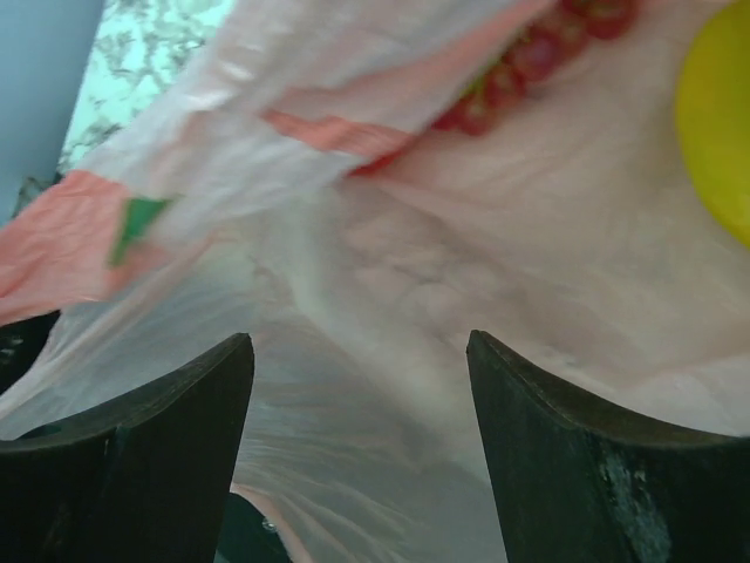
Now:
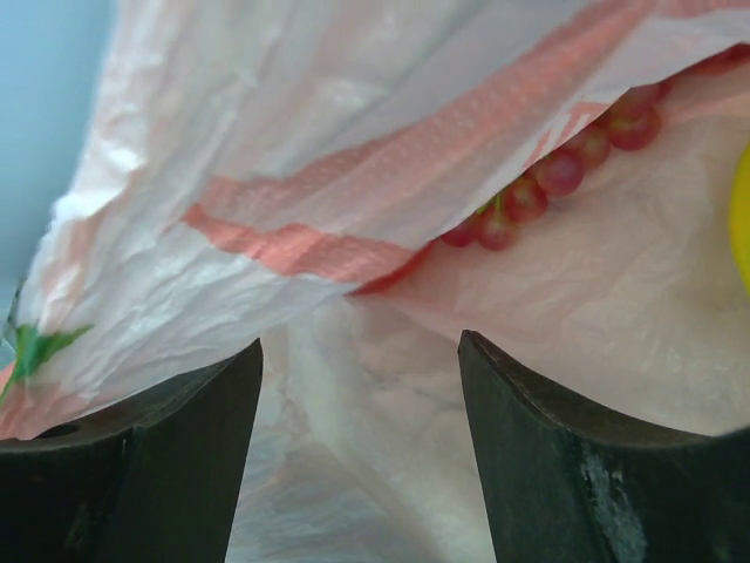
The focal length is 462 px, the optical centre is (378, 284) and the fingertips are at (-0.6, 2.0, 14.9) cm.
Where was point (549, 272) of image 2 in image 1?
[520, 153]
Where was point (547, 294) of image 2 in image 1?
[518, 173]
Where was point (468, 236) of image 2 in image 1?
[450, 120]
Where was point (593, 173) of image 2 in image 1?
[569, 62]
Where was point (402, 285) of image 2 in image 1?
[388, 167]
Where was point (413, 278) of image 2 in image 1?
[397, 163]
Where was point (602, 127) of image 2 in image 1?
[580, 14]
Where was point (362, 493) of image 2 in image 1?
[339, 357]
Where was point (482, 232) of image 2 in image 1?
[463, 117]
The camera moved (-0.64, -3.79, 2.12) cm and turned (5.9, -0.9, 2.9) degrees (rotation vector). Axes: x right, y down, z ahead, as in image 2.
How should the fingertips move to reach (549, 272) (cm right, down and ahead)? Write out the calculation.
Match in image 1: (520, 153)
Lens distortion: small
Without the rotation = (520, 153) rotated by (-5.9, 0.9, -2.9) degrees = (519, 196)
Disparity in y = 196 - 272 = -76 px
Pixels from centre = 196 - 284 = -88 px
Depth = (focal length * move down - pixels from centre * move ahead) / disparity = (462 * (-3.79) - (-88) * 2.12) / (-76) = (-1750.98 - (-186.56)) / (-76) = -1564.42 / (-76) = 20.6 cm
Right of the camera = (x - centre x) * depth / focal length = (549 - 378) * 20.6 / 462 = 7.6 cm
Down from the camera = (y - centre y) * depth / focal length = (272 - 284) * 20.6 / 462 = -0.5 cm
From the fingertips = (right, down, depth) - fingertips = (7.6, -0.5, 20.6) - (-0.6, 2.0, 14.9) = (8.2, -2.5, 5.7) cm
If I closed now, would that point be between the fingertips? no
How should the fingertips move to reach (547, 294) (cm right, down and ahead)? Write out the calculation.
Match in image 1: (518, 173)
Lens distortion: small
Without the rotation = (518, 173) rotated by (-5.9, 0.9, -2.9) degrees = (519, 215)
Disparity in y = 215 - 294 = -79 px
Pixels from centre = 215 - 284 = -69 px
Depth = (focal length * move down - pixels from centre * move ahead) / disparity = (462 * (-3.79) - (-69) * 2.12) / (-79) = (-1750.98 - (-146.28)) / (-79) = -1604.7 / (-79) = 20.3 cm
Right of the camera = (x - centre x) * depth / focal length = (547 - 378) * 20.3 / 462 = 7.4 cm
Down from the camera = (y - centre y) * depth / focal length = (294 - 284) * 20.3 / 462 = 0.4 cm
From the fingertips = (right, down, depth) - fingertips = (7.4, 0.4, 20.3) - (-0.6, 2.0, 14.9) = (8.0, -1.6, 5.4) cm
If I closed now, would that point be between the fingertips? no
